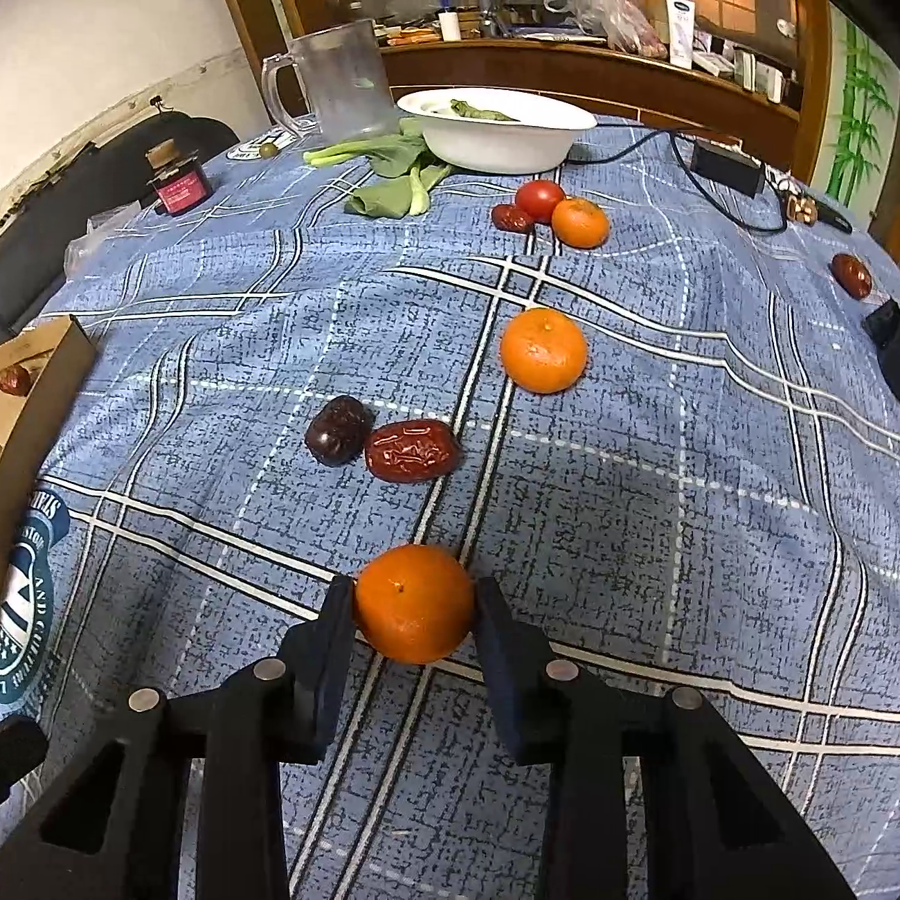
- physical length of the wrinkled red date at (413, 451): 3 centimetres
- straight-line distance the tangerine at (543, 350) to the mandarin at (415, 603): 10 centimetres
- the mandarin at (415, 603) depth value: 10 centimetres
- Distance (the wrinkled red date at (413, 451), the tomato at (539, 199)): 18 centimetres
- which farther the white bowl at (496, 139) vs the dark date at (338, 430): The white bowl
- range to the blue checked cloth at (659, 499): 13 centimetres
- required jaw opening for the wrinkled red date at (413, 451): 2 centimetres
- farther from lens, the tangerine at (543, 350) or the blue tablecloth at (659, 554): The tangerine
